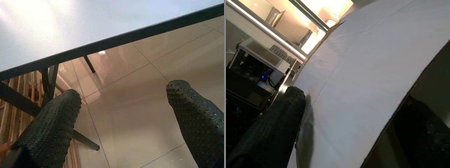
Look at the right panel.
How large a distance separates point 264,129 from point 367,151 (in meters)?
0.042

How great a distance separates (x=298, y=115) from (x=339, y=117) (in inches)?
1.03

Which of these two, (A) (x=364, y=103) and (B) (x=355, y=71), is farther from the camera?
(B) (x=355, y=71)

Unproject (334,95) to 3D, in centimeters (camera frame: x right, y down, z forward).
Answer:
(-0.1, 0.8, 8.5)

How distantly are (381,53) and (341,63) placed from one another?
34 mm

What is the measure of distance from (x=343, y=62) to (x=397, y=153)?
6.8 centimetres

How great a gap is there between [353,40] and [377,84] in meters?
0.062

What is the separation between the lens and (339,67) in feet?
0.343

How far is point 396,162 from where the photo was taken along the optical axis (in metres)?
0.076

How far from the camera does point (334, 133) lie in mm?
67

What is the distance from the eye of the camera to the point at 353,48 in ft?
0.356

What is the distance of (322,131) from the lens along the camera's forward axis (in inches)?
2.84

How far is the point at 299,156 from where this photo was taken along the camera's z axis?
8.0 cm

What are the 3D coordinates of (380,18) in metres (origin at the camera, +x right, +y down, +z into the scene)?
(0.034, -0.051, 0.111)

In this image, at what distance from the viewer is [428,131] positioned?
6.3 cm

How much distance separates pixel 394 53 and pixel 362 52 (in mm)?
28

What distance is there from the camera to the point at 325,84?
0.103 meters

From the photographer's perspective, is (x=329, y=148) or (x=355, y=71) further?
(x=355, y=71)

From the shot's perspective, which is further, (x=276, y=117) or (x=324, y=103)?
(x=324, y=103)

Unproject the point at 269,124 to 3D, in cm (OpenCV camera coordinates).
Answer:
(-2.9, 1.8, 6.0)

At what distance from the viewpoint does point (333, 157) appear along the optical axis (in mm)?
61
